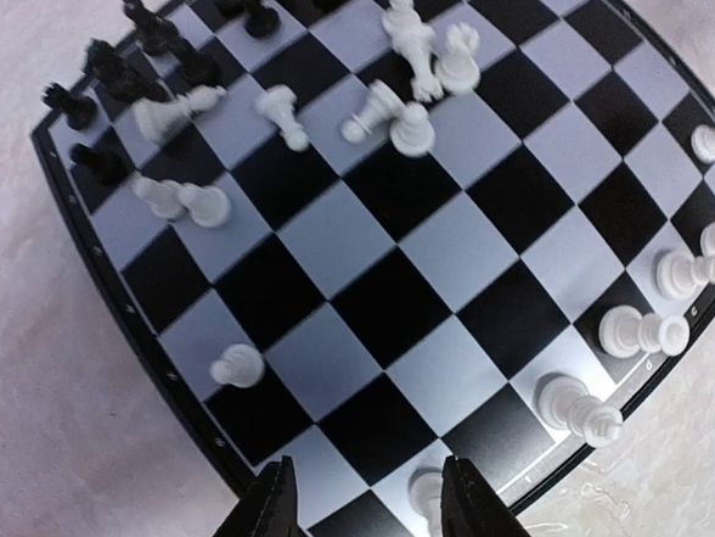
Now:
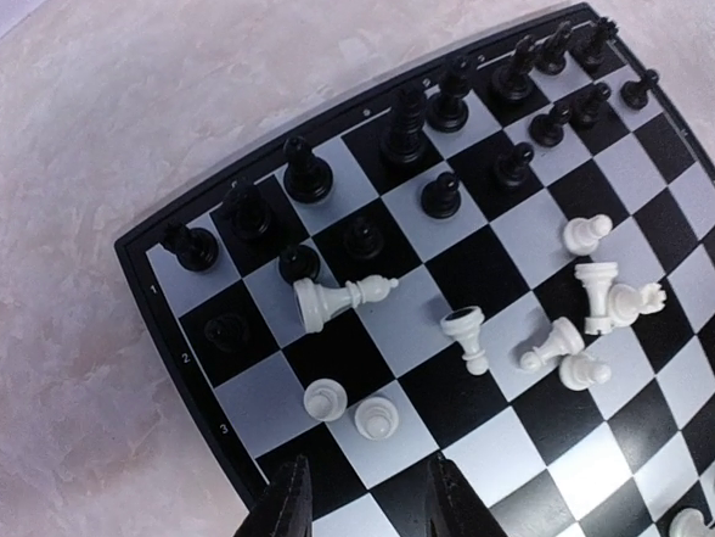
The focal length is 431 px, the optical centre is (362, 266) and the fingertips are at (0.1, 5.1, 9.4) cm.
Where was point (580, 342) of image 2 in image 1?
[397, 100]
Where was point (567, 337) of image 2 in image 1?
[382, 98]
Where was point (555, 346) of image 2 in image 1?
[372, 109]
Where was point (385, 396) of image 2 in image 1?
[217, 186]
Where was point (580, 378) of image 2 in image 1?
[410, 137]
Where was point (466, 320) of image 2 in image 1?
[272, 95]
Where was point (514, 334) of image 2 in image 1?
[339, 112]
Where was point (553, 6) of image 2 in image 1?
out of view
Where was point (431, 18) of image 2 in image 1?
out of view
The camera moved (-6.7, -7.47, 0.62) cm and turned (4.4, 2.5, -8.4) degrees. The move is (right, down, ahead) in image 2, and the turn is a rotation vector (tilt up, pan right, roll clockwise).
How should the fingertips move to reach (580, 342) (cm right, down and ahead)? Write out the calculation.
In image 1: (397, 100)
Lens distortion: too large to triangulate
Depth by eye ≈ 14.2 cm
Right of the camera ≈ 8.0 cm
Down from the camera ≈ 2.8 cm
From the fingertips = (right, down, depth) − fingertips = (8.0, 2.8, 14.2) − (0.1, 5.1, 9.4) = (7.9, -2.3, 4.8) cm
Would closing now pinch that exact spot? no
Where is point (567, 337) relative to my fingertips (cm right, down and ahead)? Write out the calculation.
In image 1: (382, 98)
Lens distortion: too large to triangulate
Depth by eye ≈ 14.3 cm
Right of the camera ≈ 7.4 cm
Down from the camera ≈ 2.6 cm
From the fingertips = (right, down, depth) − fingertips = (7.4, 2.6, 14.3) − (0.1, 5.1, 9.4) = (7.3, -2.5, 4.9) cm
Would closing now pinch that exact spot? no
